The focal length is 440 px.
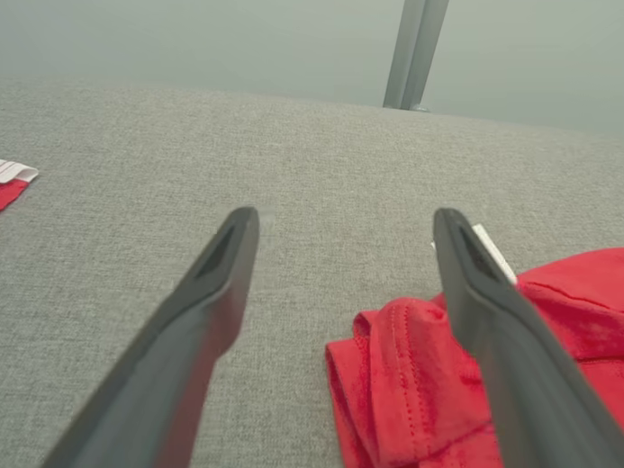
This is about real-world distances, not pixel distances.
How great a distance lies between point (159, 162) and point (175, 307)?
0.715ft

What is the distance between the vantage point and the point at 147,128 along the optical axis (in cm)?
30.7

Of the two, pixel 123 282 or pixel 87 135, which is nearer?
pixel 123 282

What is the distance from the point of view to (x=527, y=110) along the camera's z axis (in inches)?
28.16

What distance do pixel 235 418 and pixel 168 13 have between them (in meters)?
0.58

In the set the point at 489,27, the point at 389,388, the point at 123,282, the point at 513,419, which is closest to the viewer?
the point at 513,419

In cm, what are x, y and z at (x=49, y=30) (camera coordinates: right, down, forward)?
(-36.0, -27.9, 58.6)

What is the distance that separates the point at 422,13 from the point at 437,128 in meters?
0.34

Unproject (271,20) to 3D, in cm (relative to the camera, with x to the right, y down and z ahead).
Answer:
(-5.7, -30.5, 60.4)

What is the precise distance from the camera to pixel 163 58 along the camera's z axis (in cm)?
62.8

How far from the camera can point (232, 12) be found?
0.59 metres

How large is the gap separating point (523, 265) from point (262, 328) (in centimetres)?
14.9

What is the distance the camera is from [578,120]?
28.48 inches

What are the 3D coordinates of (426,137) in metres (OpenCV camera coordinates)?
(0.094, -0.080, 0.352)

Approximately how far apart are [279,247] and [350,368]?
3.19 inches

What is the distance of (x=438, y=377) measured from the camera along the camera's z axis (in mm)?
155

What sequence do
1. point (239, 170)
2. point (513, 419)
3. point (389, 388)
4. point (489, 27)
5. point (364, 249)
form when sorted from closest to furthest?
point (513, 419) < point (389, 388) < point (364, 249) < point (239, 170) < point (489, 27)

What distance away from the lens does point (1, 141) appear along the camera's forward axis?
277 mm

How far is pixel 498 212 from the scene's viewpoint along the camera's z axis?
0.28 meters

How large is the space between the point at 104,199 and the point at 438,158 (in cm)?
22.7

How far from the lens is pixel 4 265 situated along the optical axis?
0.21m

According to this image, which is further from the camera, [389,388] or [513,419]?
[389,388]

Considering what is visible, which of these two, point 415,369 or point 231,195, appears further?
point 231,195
